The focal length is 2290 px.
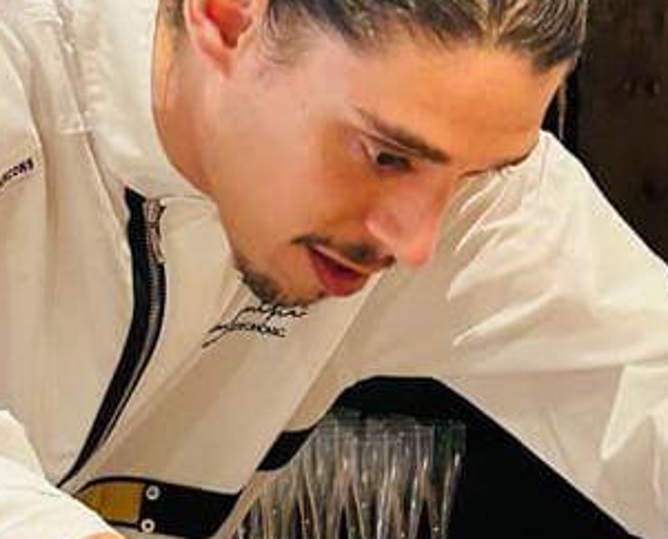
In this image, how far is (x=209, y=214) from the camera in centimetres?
154

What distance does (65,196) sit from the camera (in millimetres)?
1528

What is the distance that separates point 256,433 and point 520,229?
10.8 inches

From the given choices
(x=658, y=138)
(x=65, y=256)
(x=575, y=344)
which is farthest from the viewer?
(x=658, y=138)

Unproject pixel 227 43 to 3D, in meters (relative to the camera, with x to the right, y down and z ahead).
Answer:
(-0.06, -0.14, 1.37)

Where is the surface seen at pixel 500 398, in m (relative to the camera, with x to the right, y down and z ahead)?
(0.14, 0.11, 1.90)

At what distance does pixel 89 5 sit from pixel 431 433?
4.73ft

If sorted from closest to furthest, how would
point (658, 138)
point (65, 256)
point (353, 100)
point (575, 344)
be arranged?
1. point (353, 100)
2. point (65, 256)
3. point (575, 344)
4. point (658, 138)

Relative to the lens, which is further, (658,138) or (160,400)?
(658,138)

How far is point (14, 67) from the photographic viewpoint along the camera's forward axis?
1474 mm

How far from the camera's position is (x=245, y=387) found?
66.8 inches

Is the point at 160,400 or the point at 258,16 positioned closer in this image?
the point at 258,16

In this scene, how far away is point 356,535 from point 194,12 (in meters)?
1.56

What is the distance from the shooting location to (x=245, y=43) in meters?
1.36

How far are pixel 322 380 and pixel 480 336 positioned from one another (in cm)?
13

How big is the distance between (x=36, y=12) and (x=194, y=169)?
15 centimetres

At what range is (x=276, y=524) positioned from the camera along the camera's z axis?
9.38ft

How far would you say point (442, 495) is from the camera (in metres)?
2.92

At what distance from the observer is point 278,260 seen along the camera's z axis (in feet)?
4.60

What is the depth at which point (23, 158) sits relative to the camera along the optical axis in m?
1.48

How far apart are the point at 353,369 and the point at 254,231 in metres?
0.45

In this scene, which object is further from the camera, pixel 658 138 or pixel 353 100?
pixel 658 138

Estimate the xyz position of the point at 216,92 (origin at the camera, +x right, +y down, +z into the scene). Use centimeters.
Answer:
(-7, -11, 140)
